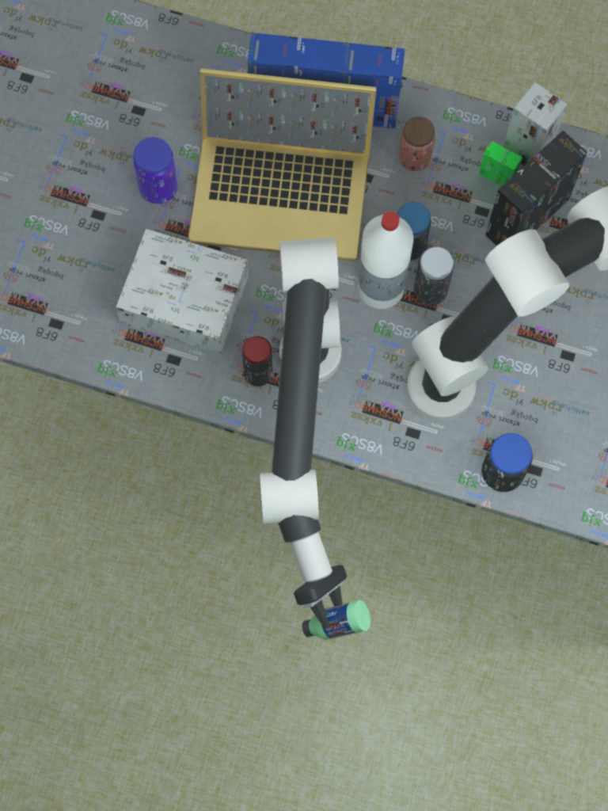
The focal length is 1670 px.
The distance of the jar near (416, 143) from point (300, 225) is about 0.3 m.
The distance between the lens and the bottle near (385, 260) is 2.9 m.
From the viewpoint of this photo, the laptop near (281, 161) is 3.2 m away.
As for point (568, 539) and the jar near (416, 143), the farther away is point (568, 539).
